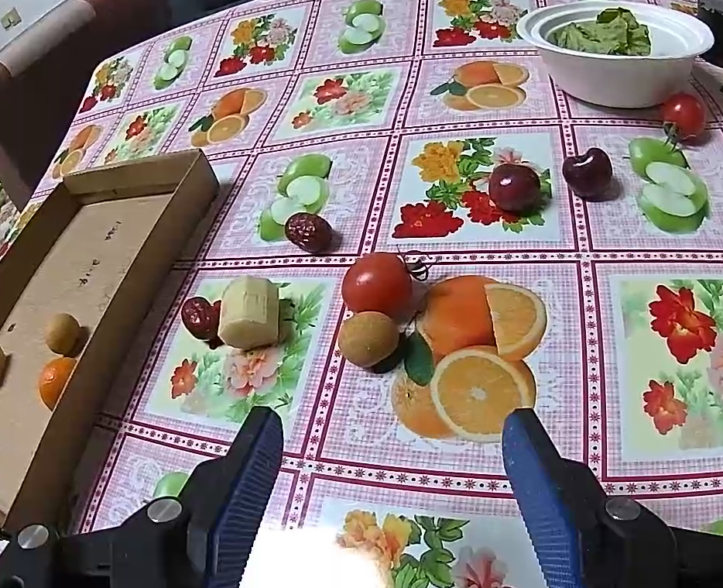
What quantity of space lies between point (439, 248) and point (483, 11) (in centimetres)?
30.6

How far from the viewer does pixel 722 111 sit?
26.0 centimetres

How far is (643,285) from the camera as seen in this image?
208 millimetres

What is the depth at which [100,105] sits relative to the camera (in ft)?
1.765

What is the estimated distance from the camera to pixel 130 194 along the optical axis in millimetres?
400

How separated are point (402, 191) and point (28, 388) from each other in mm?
304

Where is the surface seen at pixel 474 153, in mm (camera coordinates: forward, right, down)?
(302, 75, -94)

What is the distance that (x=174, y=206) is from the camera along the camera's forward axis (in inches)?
12.54

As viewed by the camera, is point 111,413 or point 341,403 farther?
point 111,413

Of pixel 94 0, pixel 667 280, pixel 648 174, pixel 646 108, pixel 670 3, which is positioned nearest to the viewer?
pixel 667 280

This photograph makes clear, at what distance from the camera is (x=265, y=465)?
10.4 centimetres

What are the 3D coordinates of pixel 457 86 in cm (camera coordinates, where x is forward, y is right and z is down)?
(36.0, 7.8, -17.1)

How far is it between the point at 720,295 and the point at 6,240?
0.672m

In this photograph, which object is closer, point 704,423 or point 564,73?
point 704,423

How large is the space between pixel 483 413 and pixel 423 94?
27.4 centimetres

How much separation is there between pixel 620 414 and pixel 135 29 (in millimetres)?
1892

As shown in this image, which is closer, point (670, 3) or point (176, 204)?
point (176, 204)

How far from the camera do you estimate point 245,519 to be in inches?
3.43

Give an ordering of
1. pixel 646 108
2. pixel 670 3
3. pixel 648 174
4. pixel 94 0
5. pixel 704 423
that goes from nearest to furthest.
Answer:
pixel 704 423 → pixel 648 174 → pixel 646 108 → pixel 670 3 → pixel 94 0

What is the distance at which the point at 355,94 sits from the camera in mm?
392

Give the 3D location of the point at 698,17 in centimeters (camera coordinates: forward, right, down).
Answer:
(29.0, 29.5, -24.8)

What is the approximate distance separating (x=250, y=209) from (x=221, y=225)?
2.5 cm

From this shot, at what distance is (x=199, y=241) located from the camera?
33.2 centimetres
